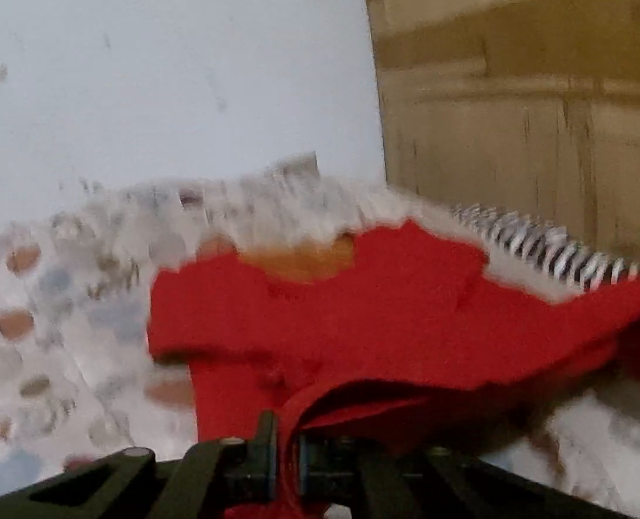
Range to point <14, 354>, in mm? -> 399 mm
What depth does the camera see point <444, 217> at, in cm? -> 77.3 cm
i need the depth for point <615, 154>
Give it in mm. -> 763 mm
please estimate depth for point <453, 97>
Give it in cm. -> 123.7 cm
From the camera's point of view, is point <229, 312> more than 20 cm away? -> yes
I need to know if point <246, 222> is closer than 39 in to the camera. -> yes
